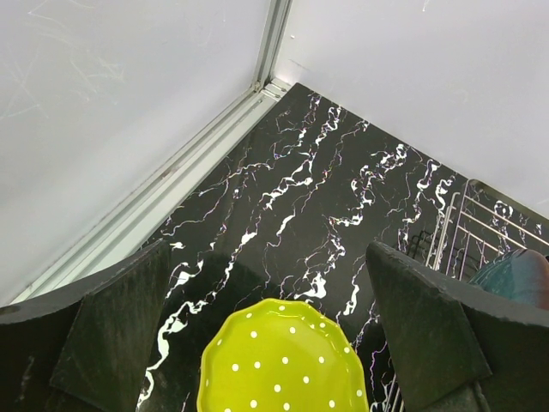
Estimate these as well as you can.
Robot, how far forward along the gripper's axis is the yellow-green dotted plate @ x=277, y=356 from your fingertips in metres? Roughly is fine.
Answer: 0.04
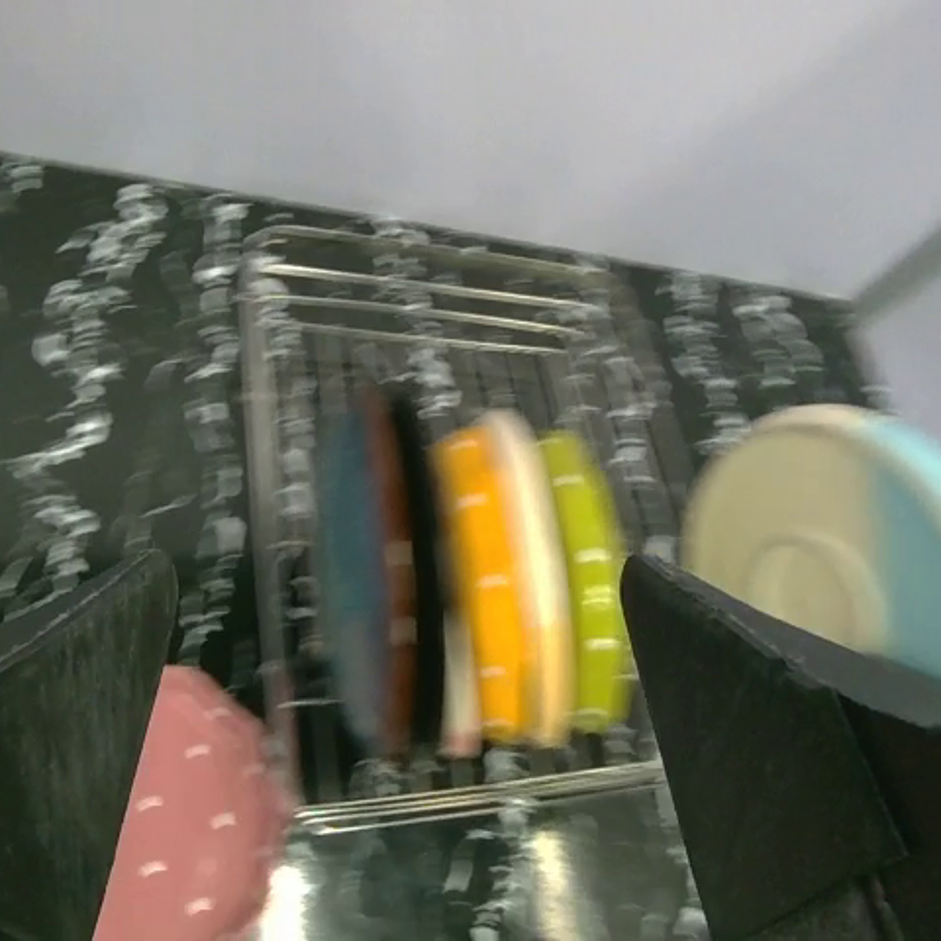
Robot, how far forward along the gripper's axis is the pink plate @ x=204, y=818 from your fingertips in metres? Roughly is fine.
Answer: 0.06
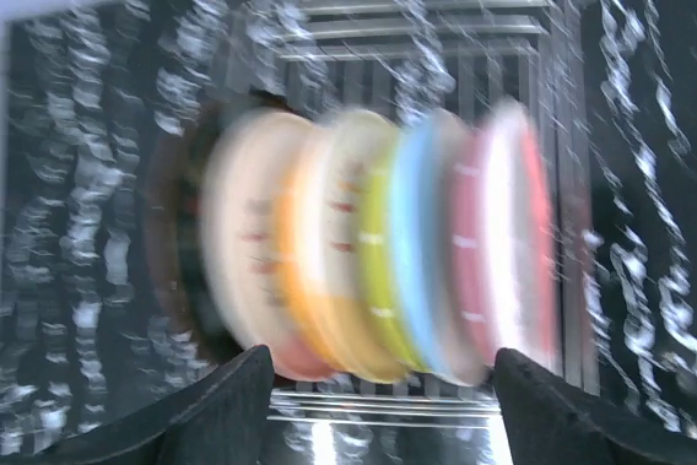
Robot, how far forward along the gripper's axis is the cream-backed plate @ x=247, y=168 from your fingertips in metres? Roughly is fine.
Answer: 0.19
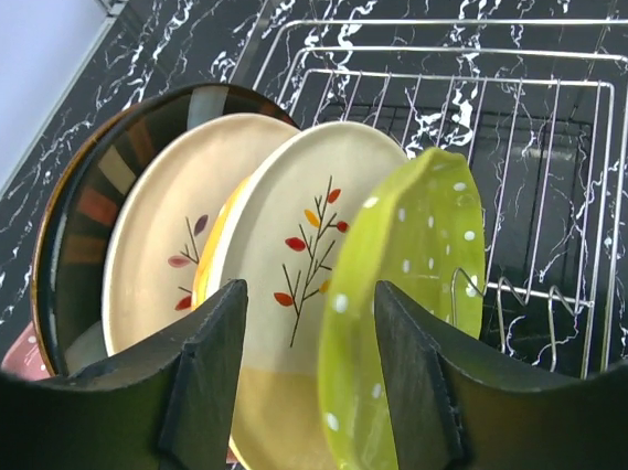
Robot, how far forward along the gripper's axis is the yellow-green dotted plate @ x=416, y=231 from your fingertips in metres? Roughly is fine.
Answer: 0.06
